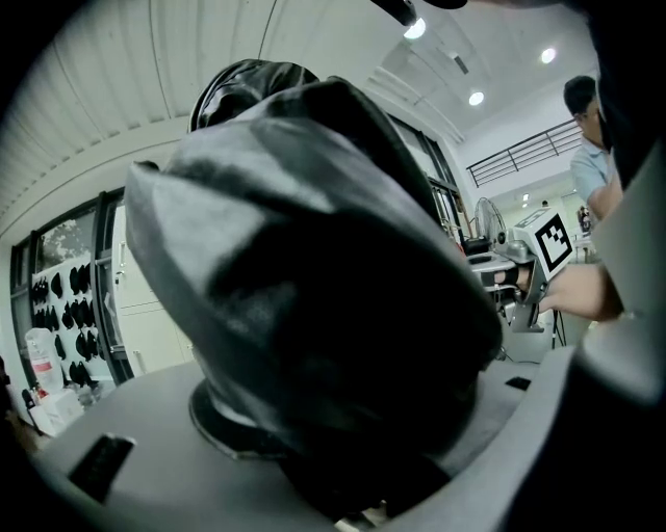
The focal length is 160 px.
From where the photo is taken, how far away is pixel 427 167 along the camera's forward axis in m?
3.227

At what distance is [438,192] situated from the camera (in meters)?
3.045

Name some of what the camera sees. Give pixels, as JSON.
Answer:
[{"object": "umbrella", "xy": [312, 270]}]
